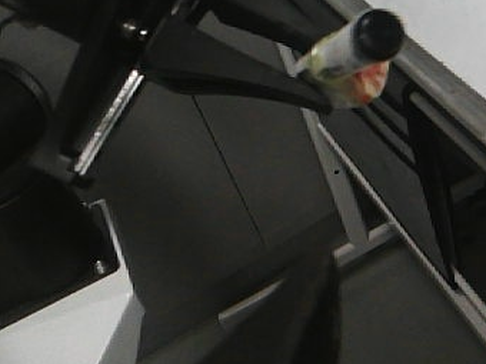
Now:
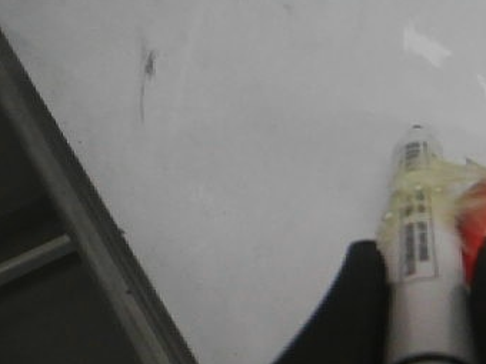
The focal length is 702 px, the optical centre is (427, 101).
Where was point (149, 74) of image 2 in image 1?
out of view
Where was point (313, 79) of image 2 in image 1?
out of view
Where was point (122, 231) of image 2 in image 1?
[441, 62]
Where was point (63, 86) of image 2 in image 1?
out of view
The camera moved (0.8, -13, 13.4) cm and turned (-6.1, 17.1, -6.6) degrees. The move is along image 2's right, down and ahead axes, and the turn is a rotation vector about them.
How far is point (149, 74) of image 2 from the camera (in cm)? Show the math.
Same point in image 1: out of view, so can't triangulate
Estimated depth ≈ 29.6 cm
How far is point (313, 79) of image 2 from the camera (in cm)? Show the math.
Same point in image 1: out of view, so can't triangulate
Estimated depth ≈ 24.8 cm
